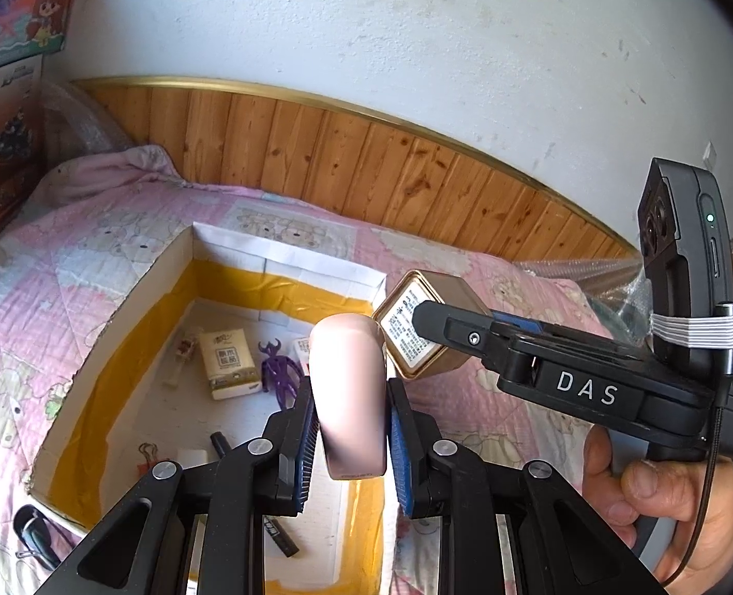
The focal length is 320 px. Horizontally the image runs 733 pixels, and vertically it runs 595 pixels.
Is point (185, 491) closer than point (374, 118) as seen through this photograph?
Yes

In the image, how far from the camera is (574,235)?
729 millimetres

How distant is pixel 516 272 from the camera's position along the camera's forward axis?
2.474 feet

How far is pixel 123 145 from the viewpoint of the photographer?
0.466 metres

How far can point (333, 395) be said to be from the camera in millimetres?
91

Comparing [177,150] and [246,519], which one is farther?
[177,150]

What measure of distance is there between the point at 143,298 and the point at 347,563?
28.0cm

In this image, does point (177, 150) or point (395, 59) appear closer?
point (395, 59)

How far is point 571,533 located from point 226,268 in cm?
36.5

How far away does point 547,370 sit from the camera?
86 millimetres

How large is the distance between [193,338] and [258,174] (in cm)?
40.6

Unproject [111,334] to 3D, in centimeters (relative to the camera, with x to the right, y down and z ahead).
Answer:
(-19.3, 2.7, 18.5)

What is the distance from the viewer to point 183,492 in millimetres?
58

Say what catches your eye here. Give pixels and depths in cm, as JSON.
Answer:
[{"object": "open cardboard box", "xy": [281, 263], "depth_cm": 33.2}, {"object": "pink rounded case", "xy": [348, 385], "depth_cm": 9.0}, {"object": "gold tin", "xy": [407, 332], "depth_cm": 16.7}, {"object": "binder clip", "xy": [147, 452], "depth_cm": 22.2}, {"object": "tissue pack", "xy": [227, 362], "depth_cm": 30.2}]

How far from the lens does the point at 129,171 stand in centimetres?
48.1

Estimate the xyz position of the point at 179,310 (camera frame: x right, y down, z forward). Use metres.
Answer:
(-0.215, 0.015, 0.324)

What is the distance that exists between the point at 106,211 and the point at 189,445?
475mm

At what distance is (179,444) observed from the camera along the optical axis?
0.798 ft
